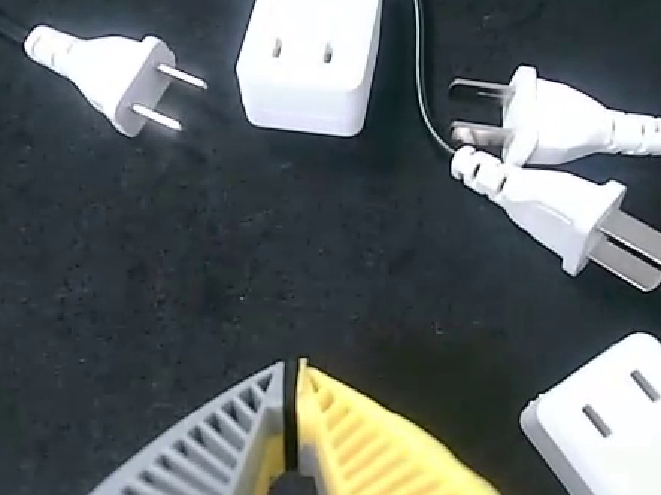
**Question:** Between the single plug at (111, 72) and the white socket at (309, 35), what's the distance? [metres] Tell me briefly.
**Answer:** Roughly 0.051 m.

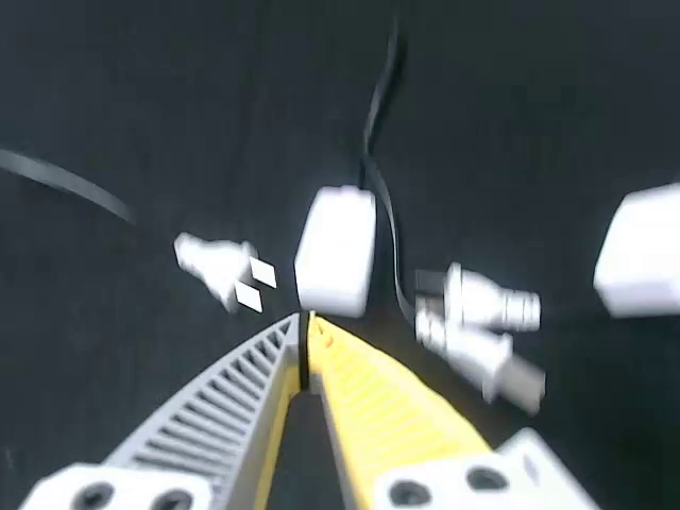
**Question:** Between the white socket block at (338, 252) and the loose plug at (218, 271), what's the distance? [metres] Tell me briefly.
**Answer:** Roughly 0.055 m.

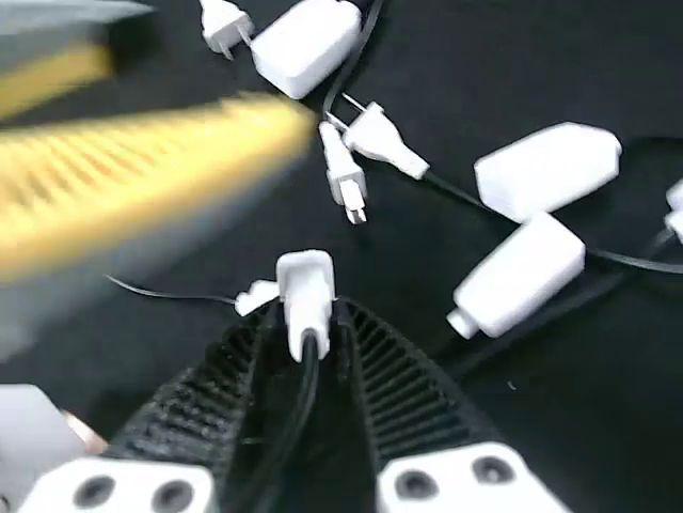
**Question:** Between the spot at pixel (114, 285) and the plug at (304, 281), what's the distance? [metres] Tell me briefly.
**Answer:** Roughly 0.146 m.

